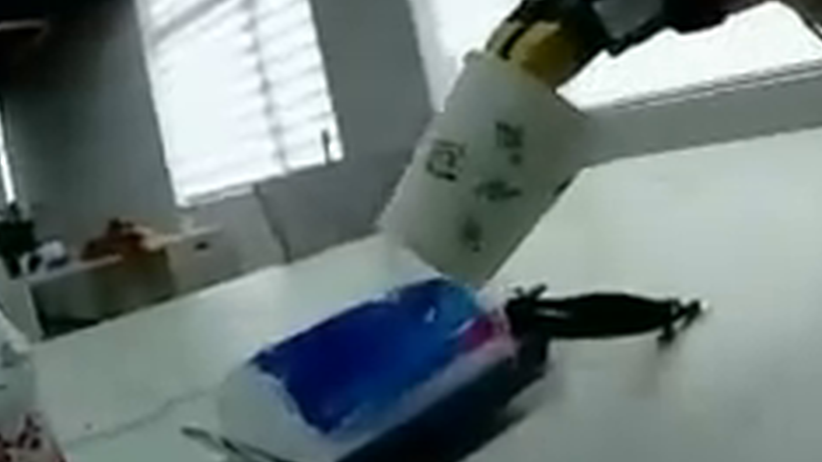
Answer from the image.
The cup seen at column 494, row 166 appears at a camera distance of 29.0 cm.
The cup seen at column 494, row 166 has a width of 5.8 cm.
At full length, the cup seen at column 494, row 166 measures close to 8.5 cm.
